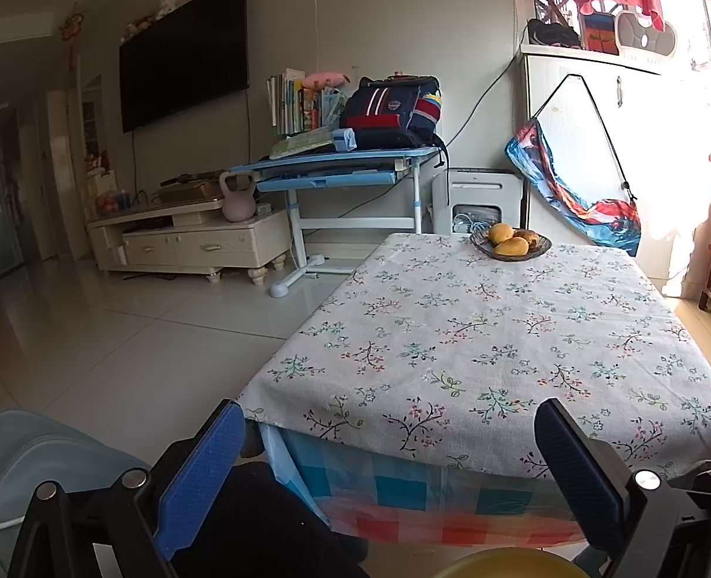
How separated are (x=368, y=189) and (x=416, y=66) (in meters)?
0.636

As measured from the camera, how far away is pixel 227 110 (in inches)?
70.65

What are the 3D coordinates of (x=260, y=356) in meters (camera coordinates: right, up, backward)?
(-0.327, -0.227, -1.191)

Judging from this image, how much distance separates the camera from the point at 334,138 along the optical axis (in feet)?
3.876

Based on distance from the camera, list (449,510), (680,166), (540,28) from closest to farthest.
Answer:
(449,510) → (680,166) → (540,28)

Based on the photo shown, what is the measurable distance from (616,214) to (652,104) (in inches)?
19.68

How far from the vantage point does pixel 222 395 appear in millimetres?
1015

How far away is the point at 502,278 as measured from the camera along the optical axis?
0.523 meters

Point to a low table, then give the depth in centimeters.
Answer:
(483, 342), 37.7 centimeters

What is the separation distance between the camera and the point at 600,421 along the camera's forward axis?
23.5cm

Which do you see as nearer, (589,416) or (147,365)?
(589,416)

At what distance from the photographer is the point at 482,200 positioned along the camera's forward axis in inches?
52.50

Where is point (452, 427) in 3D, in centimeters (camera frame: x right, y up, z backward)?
(7.8, -11.4, -27.5)

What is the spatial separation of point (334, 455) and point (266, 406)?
3.36 inches

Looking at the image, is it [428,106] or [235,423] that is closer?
[235,423]

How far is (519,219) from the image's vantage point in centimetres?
131.4

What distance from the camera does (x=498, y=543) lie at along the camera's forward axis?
14.04 inches

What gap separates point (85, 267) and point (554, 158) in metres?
3.506
